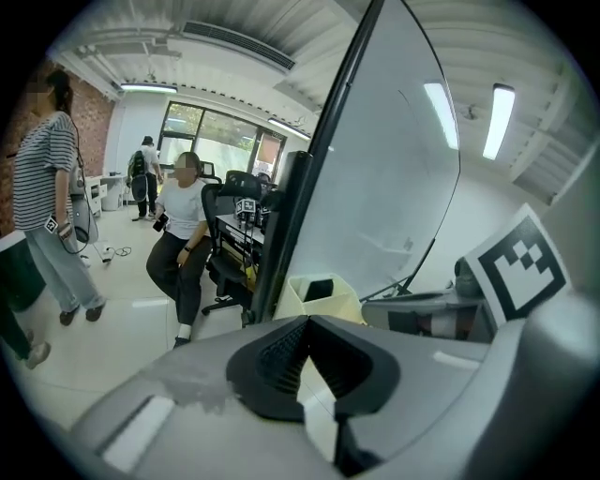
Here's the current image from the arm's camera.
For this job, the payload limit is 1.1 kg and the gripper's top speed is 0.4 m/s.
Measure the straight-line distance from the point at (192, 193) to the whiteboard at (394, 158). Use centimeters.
111.2 centimeters
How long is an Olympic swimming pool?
An Olympic swimming pool is 50 metres long.
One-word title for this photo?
Workspace
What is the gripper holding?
The gripper doesn't appear to be holding anything.
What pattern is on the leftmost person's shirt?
Dark and light horizontal stripes
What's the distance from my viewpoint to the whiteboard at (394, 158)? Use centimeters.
The depth is 23.0 centimeters.
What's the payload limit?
The payload limit is 1.1 kg.
